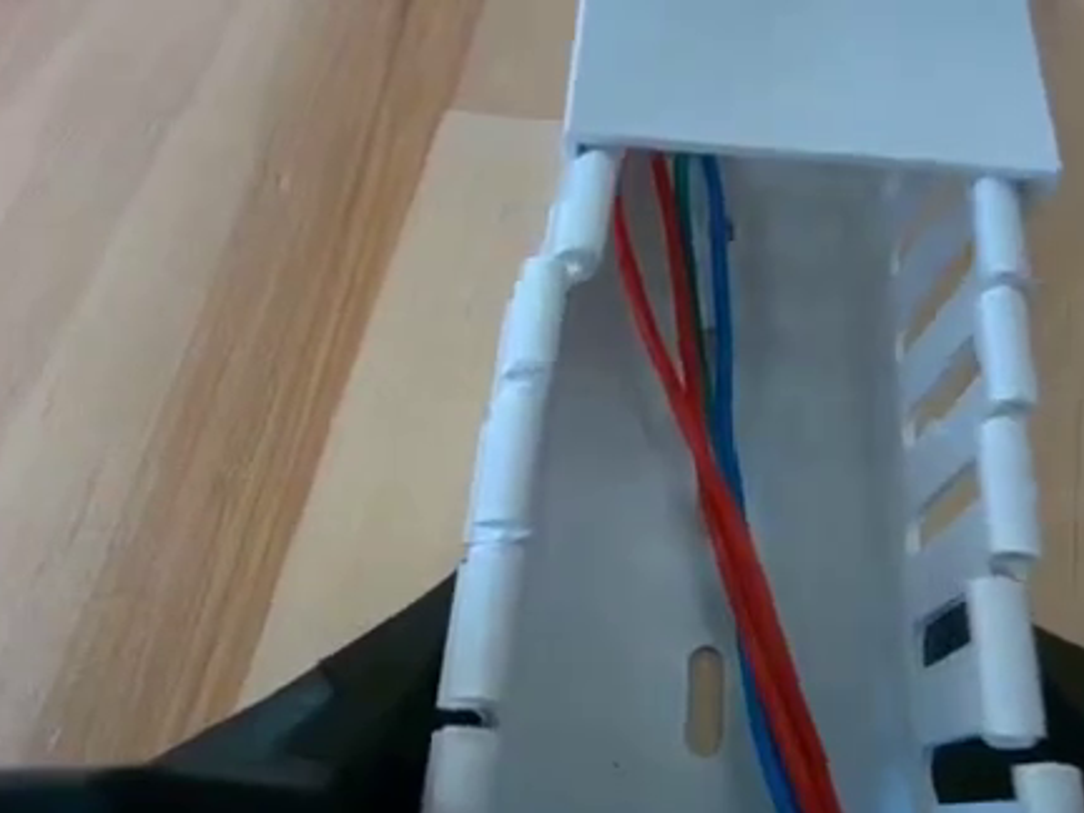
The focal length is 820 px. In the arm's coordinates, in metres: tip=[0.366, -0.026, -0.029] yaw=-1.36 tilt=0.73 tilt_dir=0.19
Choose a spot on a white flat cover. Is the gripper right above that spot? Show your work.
White flat cover: pixel (811, 89)
Going straight down, the gripper lands at: (689, 616)
Offset right in the picture ~ 0.011 m
Offset up in the picture ~ 0.051 m
Picture right, in the arm's axes = (cos(yaw), sin(yaw)) = (cos(-1.36), sin(-1.36)) = (0.209, -0.978)
Picture up, in the arm's axes = (-sin(yaw), cos(yaw)) = (0.978, 0.209)
Move = offset right * picture right + offset up * picture up = 0.011 * (0.209, -0.978) + 0.051 * (0.978, 0.209) = (0.052, 0.000) m
New position = tip + move = (0.366, -0.026) + (0.052, 0.000) = (0.418, -0.026) m
Length of the move = sqrt(0.052**2 + 0.000**2) = 0.052 m
Lined up (within 0.02 m)? 0.052 >= 0.02, so no
